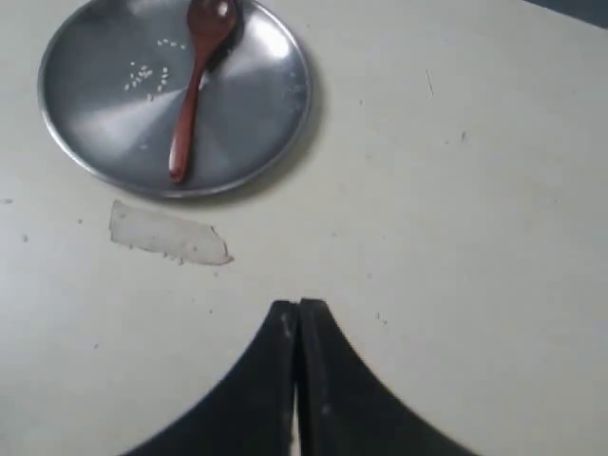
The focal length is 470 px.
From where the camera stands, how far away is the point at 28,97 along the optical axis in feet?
1.16

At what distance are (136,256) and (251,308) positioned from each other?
0.280 feet

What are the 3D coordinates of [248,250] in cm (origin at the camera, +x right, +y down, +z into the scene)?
(-3.8, 2.9, 32.7)

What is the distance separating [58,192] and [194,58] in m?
0.15

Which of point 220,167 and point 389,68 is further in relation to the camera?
point 389,68

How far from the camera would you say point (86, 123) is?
1.131 feet

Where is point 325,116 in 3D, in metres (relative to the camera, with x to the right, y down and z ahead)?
(0.018, -0.074, 0.377)

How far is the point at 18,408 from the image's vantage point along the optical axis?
276 millimetres

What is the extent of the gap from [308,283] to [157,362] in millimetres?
108

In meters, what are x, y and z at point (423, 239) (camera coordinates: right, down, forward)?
(0.088, 0.023, 0.343)

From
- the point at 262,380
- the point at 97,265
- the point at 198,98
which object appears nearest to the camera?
the point at 262,380

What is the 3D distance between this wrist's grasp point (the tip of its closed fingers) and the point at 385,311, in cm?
21.1

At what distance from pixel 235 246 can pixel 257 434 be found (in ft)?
0.88

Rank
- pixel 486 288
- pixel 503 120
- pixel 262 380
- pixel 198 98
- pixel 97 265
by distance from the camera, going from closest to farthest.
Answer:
pixel 262 380, pixel 97 265, pixel 486 288, pixel 198 98, pixel 503 120

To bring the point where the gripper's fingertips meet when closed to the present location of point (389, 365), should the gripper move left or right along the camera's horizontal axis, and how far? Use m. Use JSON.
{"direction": "right", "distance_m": 0.057}

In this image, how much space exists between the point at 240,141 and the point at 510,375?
248mm

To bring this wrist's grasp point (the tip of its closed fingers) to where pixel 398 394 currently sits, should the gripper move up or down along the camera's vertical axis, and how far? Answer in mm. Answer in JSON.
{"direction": "down", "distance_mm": 87}

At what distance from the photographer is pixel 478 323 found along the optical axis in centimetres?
32.3

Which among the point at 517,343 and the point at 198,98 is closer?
the point at 517,343

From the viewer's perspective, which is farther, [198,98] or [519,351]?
[198,98]

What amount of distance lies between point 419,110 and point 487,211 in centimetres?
9.9

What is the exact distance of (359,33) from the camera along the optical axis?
41.4 centimetres

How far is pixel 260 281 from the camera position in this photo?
319 mm

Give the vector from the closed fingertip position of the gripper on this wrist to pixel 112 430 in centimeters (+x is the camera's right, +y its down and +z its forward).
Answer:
(-11.0, 9.8, 15.6)

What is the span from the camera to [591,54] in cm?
43.2

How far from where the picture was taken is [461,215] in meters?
0.35

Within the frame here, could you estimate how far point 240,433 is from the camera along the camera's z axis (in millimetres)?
63
